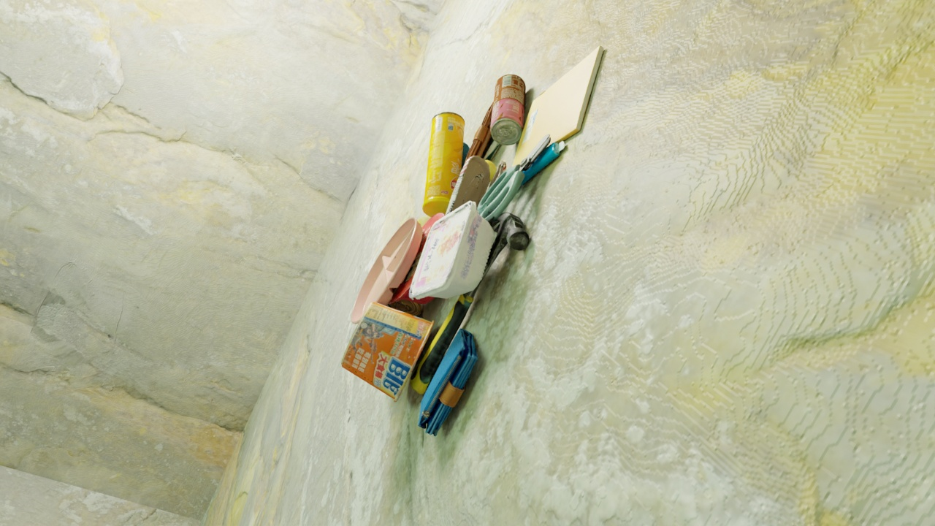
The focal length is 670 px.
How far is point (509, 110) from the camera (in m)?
1.167
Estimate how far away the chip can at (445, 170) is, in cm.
132.4
